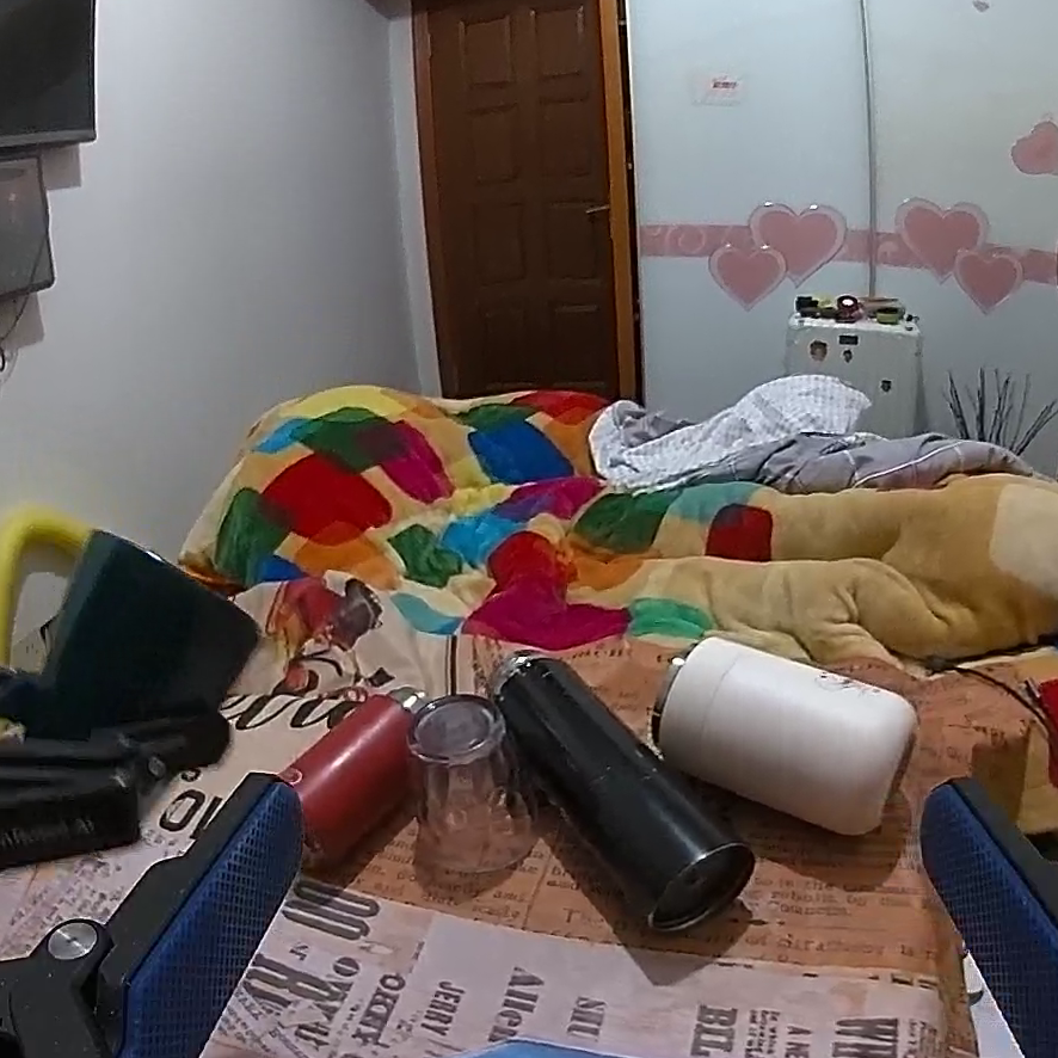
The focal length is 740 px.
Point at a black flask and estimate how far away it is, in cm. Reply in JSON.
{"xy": [616, 793], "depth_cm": 37.9}
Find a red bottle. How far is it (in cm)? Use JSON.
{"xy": [346, 773], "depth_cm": 41.3}
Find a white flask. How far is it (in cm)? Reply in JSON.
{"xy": [783, 733], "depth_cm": 39.1}
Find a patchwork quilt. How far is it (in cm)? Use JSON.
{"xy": [449, 494], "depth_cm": 110.1}
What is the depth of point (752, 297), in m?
2.170
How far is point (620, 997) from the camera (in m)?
0.332
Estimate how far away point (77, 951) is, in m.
0.065
